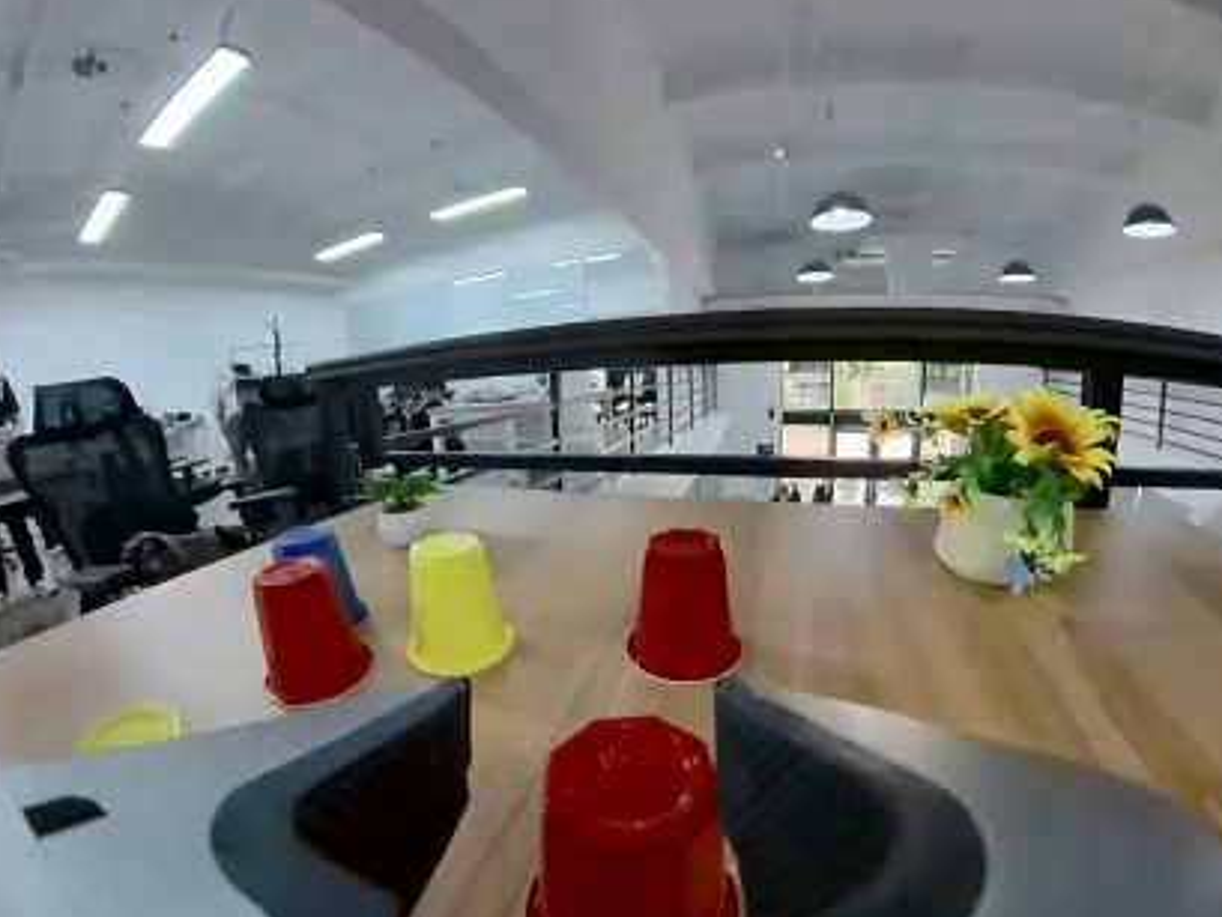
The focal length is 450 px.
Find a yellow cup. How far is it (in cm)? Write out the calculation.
Pixel: (455, 607)
Opposite edges: (410, 604), (497, 604)
Span in the image = 497 - 410 = 87 px
Real span ≈ 5.6 cm
Depth = focal length · real span / span in the image = 450 · 5.6 / 87 = 29.0 cm
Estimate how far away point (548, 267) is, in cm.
538.4
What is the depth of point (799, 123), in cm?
361.6
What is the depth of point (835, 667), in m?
0.25
